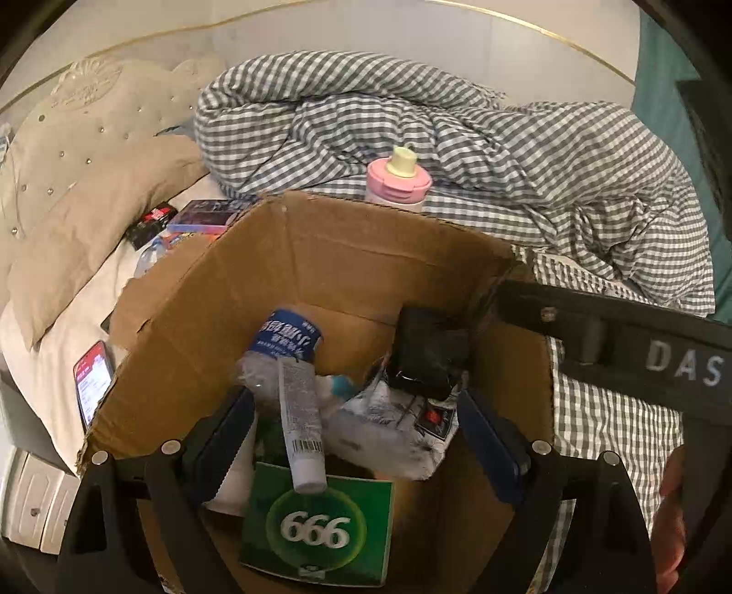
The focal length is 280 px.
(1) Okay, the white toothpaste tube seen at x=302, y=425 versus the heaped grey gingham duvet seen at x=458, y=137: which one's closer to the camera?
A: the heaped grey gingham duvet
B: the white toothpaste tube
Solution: B
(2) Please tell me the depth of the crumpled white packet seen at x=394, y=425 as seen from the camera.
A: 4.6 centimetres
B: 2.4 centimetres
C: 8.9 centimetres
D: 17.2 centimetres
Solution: D
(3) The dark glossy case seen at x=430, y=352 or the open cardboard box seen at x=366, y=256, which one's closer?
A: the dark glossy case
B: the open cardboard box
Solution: A
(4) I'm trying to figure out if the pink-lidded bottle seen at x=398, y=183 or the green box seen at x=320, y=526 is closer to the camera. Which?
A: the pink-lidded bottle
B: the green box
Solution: B
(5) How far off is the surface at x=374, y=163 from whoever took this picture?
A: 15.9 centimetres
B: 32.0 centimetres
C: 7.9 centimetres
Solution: B
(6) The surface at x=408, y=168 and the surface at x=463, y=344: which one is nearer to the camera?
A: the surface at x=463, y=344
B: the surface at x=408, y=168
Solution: A
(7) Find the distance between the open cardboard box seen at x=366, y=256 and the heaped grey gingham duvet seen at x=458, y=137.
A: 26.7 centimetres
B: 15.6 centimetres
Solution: A
